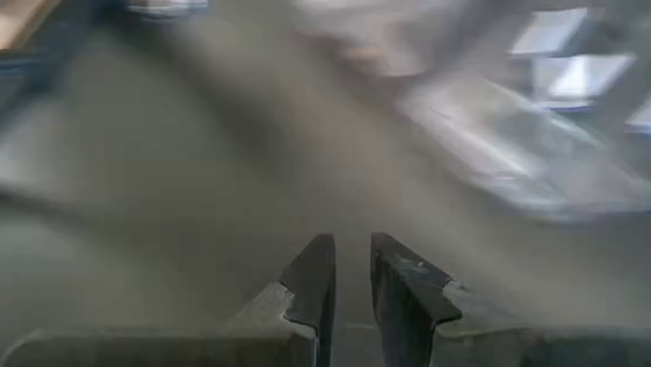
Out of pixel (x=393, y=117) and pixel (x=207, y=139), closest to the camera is pixel (x=393, y=117).
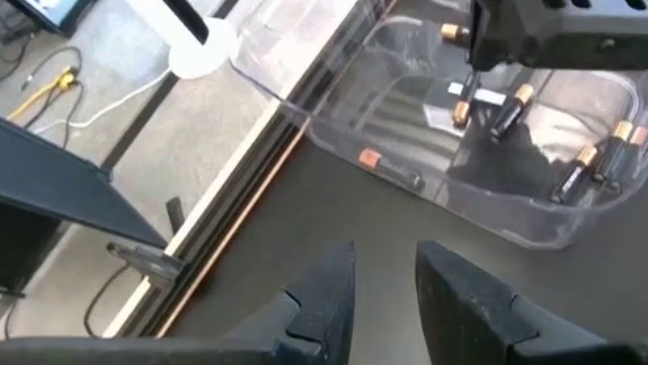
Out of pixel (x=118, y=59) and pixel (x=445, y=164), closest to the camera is pixel (x=445, y=164).
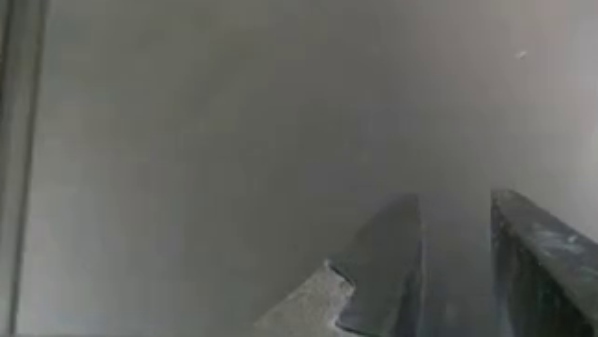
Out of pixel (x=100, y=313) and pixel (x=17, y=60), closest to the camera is pixel (x=100, y=313).
